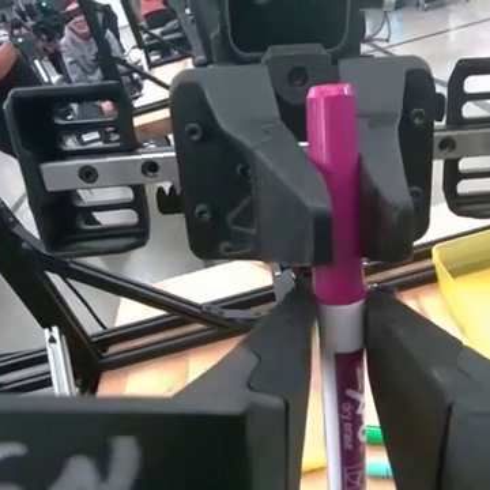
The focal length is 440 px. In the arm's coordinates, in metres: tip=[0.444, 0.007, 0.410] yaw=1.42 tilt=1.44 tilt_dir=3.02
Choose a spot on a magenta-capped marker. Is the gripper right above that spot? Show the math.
Magenta-capped marker: pixel (331, 108)
Where the gripper would land: (334, 317)
Offset right in the picture ~ 0.009 m
Offset up in the picture ~ 0.014 m
Picture right, in the arm's axes = (cos(yaw), sin(yaw)) = (cos(1.42), sin(1.42)) = (0.150, 0.989)
Picture up, in the arm's axes = (-sin(yaw), cos(yaw)) = (-0.989, 0.150)
Move = offset right * picture right + offset up * picture up = 0.009 * (0.150, 0.989) + 0.014 * (-0.989, 0.150) = (-0.012, 0.011) m
New position = tip + move = (0.444, 0.007) + (-0.012, 0.011) = (0.432, 0.018) m
Length of the move = sqrt((-0.012)**2 + 0.011**2) = 0.016 m
Lined up (within 0.02 m)? 0.016 < 0.02, so yes
